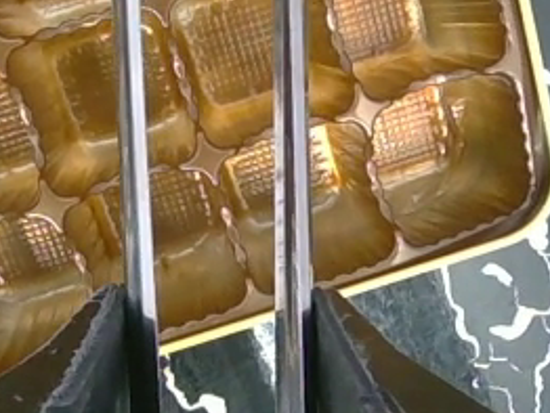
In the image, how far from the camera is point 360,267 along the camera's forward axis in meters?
0.23

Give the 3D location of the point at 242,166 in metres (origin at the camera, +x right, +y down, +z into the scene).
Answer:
(-0.011, -0.013, 0.260)

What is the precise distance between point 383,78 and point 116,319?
14.0cm

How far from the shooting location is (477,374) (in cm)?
29.9

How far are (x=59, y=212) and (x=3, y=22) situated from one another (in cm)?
5.9

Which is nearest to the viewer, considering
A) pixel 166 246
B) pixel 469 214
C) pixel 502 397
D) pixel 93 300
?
pixel 93 300

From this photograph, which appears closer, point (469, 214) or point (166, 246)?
point (469, 214)

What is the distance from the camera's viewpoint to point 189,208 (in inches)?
10.26

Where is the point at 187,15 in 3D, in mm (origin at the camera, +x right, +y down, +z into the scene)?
(-27, -58, 248)

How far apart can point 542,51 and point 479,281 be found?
0.08m

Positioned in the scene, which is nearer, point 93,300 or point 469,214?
point 93,300

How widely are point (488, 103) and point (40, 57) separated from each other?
0.13 metres

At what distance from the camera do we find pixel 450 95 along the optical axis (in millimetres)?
258

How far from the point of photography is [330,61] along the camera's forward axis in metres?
0.22

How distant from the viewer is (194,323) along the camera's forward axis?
0.22 meters

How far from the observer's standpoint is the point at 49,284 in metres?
0.26

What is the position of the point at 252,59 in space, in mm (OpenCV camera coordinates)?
(-7, -45, 254)

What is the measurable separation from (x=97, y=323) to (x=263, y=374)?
0.569ft

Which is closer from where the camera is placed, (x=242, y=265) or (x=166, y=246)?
(x=242, y=265)

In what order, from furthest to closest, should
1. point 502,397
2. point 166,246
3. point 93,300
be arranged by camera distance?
1. point 502,397
2. point 166,246
3. point 93,300

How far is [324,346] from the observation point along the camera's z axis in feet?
0.40

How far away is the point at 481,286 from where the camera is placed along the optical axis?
0.29m
